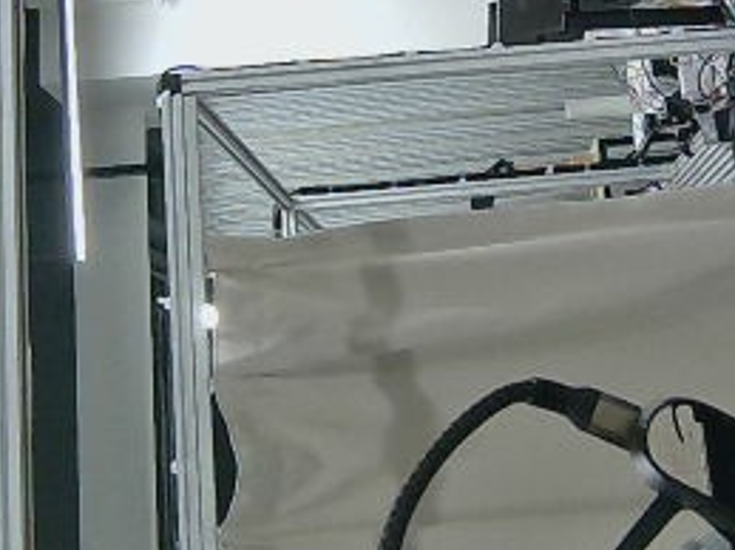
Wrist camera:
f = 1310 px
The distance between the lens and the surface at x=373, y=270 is 74 in.
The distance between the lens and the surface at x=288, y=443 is 75 in.
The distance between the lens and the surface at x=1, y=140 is 52 in.
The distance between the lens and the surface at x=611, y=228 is 72 in.
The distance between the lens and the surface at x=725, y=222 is 72 in.
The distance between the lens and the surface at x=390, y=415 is 74 in.
